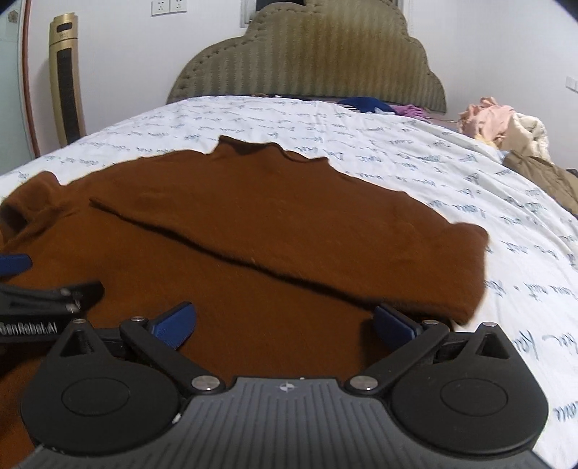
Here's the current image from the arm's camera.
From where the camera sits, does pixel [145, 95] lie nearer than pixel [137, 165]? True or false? false
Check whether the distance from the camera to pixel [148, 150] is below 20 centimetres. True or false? false
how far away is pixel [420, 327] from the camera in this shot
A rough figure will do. 9 centimetres
